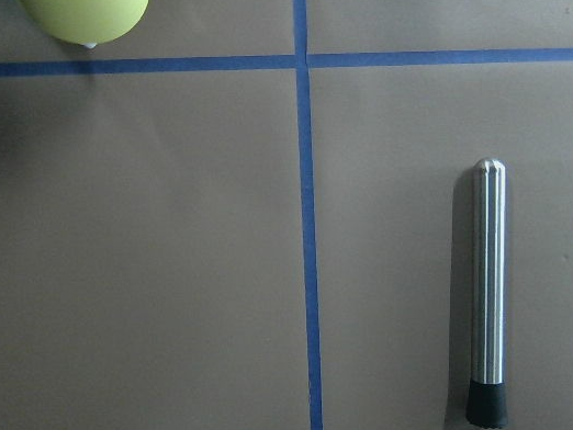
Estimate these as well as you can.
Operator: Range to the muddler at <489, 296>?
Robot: approximately 0.389 m
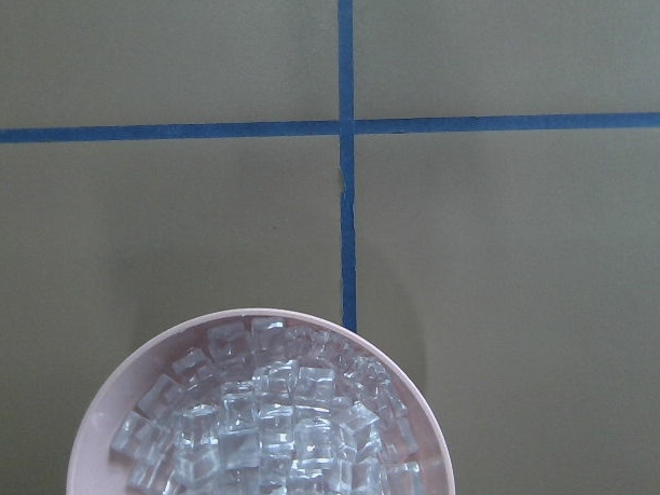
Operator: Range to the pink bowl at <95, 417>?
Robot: approximately 0.260 m
